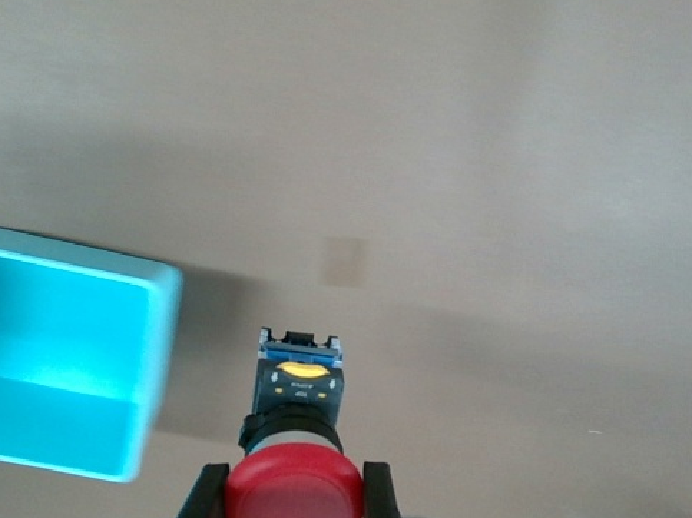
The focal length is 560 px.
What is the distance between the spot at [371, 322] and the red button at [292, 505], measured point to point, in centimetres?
20.2 cm

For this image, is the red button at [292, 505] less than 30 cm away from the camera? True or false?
true

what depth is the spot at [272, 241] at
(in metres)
0.322 m

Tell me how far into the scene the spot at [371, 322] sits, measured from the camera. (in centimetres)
33.4 cm

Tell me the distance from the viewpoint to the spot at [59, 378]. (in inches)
13.0 in

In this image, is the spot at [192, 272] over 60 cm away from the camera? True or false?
false

